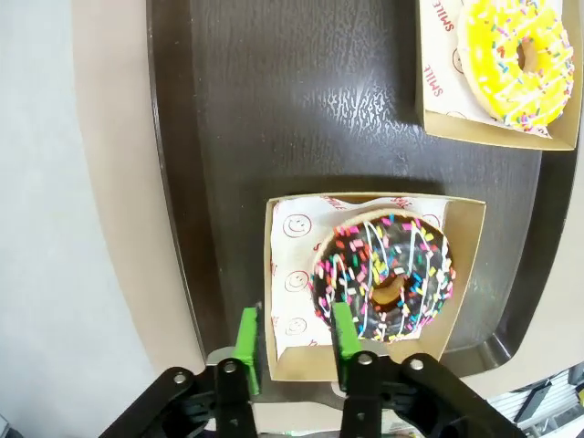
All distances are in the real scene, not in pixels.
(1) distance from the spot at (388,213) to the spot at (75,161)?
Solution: The distance is about 0.216 meters.
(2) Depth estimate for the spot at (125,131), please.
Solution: It's about 0.194 meters away.
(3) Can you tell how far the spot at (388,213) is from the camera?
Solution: It's roughly 0.183 meters from the lens.
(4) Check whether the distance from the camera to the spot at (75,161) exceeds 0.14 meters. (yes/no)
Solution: yes
